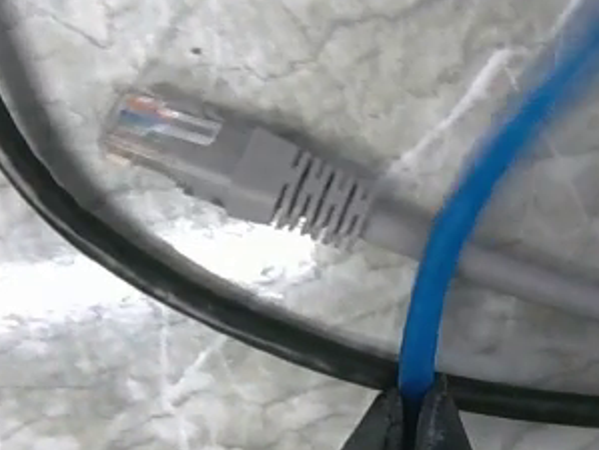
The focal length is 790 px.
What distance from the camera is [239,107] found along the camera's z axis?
139 millimetres

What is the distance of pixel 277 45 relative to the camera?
0.441ft

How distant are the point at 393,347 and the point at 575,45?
6.3cm

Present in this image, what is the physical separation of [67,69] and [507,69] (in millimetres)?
73

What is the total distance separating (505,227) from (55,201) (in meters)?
0.079

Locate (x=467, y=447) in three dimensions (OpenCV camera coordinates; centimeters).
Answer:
(2.3, 3.1, 10.7)

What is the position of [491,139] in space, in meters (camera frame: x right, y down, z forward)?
(0.033, -0.015, 0.133)

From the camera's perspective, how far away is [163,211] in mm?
147

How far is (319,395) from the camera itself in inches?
6.09

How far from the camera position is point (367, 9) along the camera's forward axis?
130mm

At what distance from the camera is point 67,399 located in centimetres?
16.4

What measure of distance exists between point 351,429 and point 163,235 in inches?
2.05

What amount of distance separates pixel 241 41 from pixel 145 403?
0.241 feet

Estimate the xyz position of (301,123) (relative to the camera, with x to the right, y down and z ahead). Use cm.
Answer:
(0.1, -1.7, 13.8)

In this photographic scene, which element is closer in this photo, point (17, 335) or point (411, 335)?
point (411, 335)

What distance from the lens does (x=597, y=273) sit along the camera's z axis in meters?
0.137

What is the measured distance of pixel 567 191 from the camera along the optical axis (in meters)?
0.133

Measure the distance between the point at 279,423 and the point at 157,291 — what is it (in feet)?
0.118

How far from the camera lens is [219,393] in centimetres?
15.8

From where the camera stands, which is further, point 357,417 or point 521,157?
point 357,417
